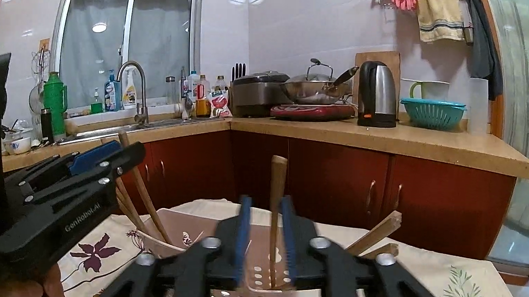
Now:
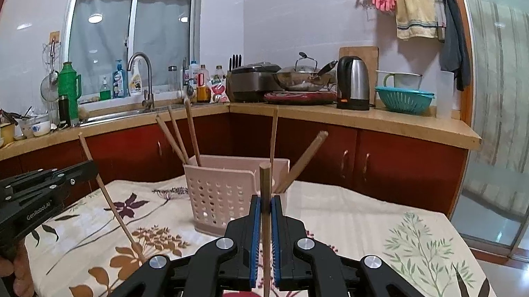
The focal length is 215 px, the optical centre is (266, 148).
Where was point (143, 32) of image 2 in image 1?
[140, 40]
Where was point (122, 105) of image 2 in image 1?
[114, 120]
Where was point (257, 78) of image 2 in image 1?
[263, 90]
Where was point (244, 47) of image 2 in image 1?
[249, 56]
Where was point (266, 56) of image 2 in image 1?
[273, 65]
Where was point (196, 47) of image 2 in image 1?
[196, 56]
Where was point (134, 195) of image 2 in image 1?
[106, 237]
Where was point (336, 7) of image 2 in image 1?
[350, 9]
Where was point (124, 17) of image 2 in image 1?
[120, 24]
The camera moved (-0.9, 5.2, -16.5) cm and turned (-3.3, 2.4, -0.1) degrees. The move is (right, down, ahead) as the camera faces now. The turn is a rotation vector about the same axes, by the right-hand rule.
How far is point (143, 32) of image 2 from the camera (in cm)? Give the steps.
In image 1: (140, 40)
Lens distortion: too large to triangulate
Estimated depth ≈ 132.0 cm
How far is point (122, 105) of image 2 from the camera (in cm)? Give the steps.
In image 1: (114, 120)
Lens distortion: too large to triangulate
Estimated depth ≈ 119.4 cm
